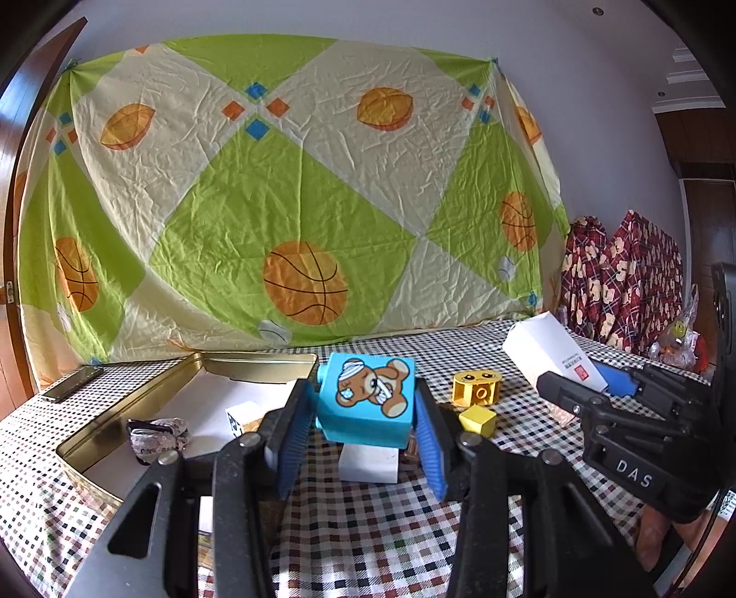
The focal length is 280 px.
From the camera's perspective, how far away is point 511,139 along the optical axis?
1.891ft

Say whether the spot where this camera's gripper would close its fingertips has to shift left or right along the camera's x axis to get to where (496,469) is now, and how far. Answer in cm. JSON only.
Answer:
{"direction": "right", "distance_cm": 3.7}

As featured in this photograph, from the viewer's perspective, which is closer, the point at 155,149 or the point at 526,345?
the point at 526,345

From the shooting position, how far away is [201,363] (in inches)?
14.55

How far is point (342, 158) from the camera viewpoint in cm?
47.8

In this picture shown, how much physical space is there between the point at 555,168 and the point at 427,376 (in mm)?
709

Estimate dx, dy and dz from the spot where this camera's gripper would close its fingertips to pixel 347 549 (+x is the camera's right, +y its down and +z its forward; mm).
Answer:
(-7, 113, 1)

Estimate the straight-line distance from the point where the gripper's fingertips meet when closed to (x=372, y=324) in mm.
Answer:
427

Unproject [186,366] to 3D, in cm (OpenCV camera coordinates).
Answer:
(-24.7, 7.5, 34.2)

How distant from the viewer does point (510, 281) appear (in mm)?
630

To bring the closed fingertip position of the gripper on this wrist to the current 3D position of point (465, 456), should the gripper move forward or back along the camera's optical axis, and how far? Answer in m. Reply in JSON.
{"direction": "back", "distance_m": 0.060}

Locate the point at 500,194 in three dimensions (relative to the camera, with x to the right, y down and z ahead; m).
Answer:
(0.349, -0.298, 0.589)

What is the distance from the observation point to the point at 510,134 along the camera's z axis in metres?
0.574

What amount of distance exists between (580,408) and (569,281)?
795 mm

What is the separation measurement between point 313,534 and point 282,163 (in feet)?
1.742

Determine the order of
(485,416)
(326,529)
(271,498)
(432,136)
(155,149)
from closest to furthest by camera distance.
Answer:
(271,498), (326,529), (485,416), (155,149), (432,136)

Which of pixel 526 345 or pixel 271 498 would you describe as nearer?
pixel 271 498

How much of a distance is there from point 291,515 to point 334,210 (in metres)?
0.471

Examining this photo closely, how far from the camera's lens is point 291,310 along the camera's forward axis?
0.502 metres

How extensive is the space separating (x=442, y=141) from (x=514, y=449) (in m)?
0.607

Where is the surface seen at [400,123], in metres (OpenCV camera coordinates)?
(0.088, -0.407, 0.496)

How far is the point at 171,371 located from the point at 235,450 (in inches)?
12.56

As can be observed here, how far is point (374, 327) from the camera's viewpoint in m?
0.561

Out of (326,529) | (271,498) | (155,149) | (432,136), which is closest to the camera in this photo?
(271,498)

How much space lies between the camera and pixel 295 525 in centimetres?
15.0

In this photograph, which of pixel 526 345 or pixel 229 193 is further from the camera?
pixel 229 193

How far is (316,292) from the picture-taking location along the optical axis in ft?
1.670
